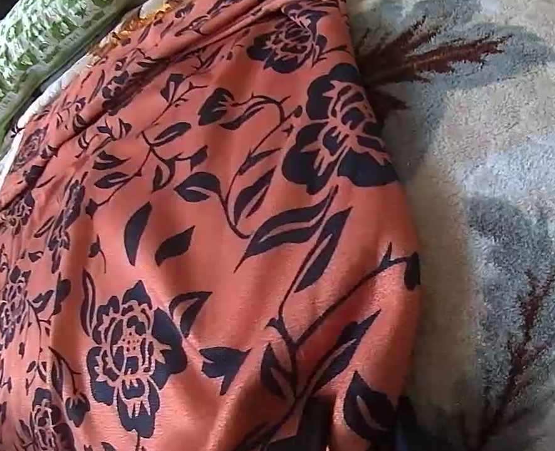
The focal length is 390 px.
Query: Compare the depth of the point at column 539, row 61 and the point at column 361, row 426; which is closer to the camera?
Result: The point at column 361, row 426.
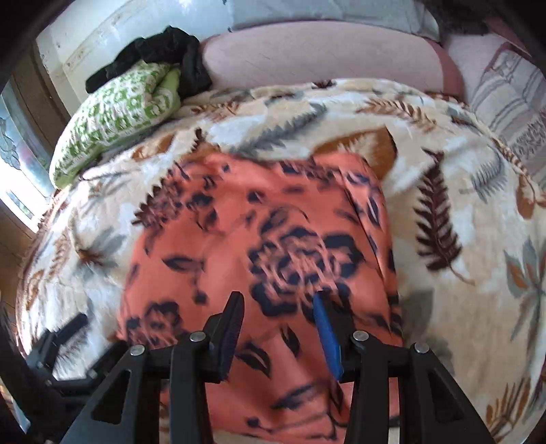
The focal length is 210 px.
Query: Compare the depth of the point at column 323, row 220 and the point at column 250, row 165; which is closer to the camera?
Result: The point at column 323, row 220.
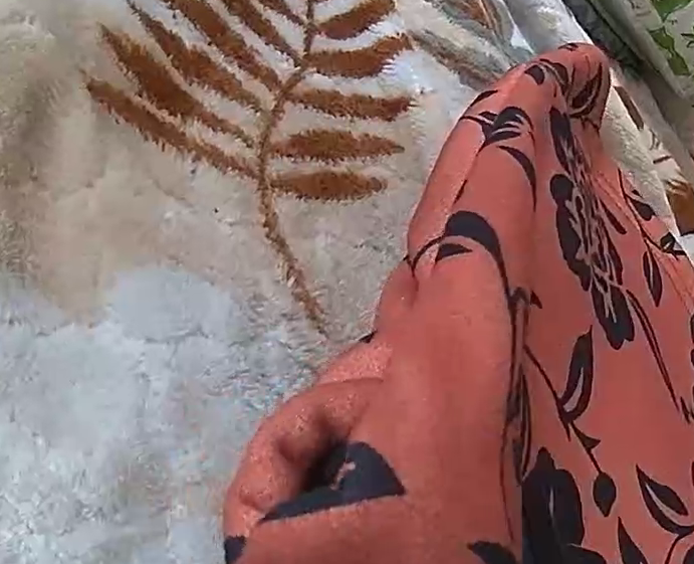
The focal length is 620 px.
Query: Compare the depth of the point at column 19, row 84 and the point at column 454, row 476; which is closer to the camera?
Result: The point at column 454, row 476.
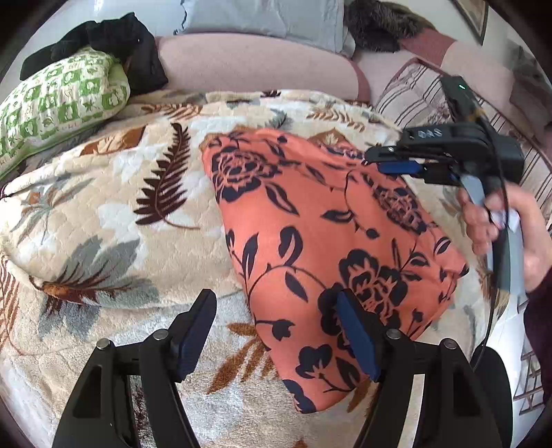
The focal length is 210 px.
Query: Compare the depth of the point at column 281, row 65 and the point at column 365, row 164; which is closer to the camera?
Result: The point at column 365, row 164.
